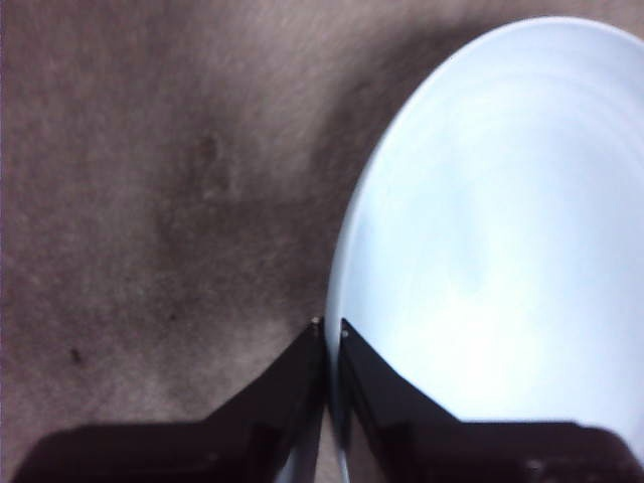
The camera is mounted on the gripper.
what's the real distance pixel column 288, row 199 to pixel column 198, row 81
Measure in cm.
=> 5 cm.
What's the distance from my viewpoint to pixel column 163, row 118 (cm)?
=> 15 cm.
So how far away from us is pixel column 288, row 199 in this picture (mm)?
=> 158 mm.
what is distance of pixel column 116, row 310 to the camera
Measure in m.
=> 0.14 m.
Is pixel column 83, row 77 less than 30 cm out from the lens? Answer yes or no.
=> Yes.
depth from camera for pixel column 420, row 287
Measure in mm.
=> 157 mm.
